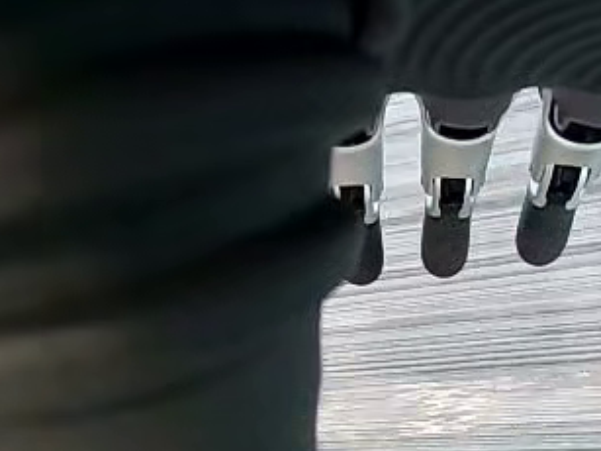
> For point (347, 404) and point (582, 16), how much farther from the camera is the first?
about 55.1 cm
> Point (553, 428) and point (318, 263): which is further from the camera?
point (553, 428)
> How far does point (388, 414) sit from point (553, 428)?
about 16.9 cm
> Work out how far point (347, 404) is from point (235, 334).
about 60.1 cm
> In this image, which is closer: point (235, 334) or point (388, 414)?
point (235, 334)
